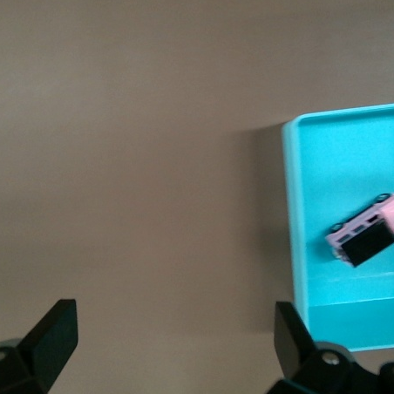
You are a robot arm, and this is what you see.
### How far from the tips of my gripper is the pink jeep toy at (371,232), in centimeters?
39.8

